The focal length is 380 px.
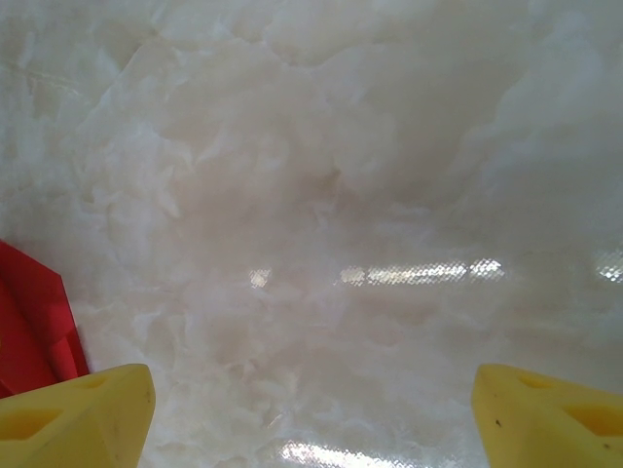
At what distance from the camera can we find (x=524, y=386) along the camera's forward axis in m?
0.076

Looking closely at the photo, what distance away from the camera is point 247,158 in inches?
6.58

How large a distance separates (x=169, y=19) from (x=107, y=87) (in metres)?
0.055

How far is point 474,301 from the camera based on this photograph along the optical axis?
0.124 meters

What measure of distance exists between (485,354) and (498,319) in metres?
0.012

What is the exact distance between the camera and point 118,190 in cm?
20.8

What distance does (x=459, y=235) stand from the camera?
12.6 cm

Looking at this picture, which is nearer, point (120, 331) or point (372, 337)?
point (372, 337)

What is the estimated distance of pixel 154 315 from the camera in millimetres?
194

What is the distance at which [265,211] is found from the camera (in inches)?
6.40

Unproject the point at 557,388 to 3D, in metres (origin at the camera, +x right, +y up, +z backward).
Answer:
(0.048, -0.030, -0.075)

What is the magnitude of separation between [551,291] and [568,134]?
4.7 cm

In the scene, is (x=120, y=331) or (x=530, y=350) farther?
(x=120, y=331)

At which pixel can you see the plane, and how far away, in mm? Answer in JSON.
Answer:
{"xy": [29, 322], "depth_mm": 243}

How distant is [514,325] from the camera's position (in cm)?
11.8

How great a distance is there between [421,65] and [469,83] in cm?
1.8

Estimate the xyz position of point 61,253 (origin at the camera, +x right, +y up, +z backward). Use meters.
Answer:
(-0.154, -0.010, -0.233)
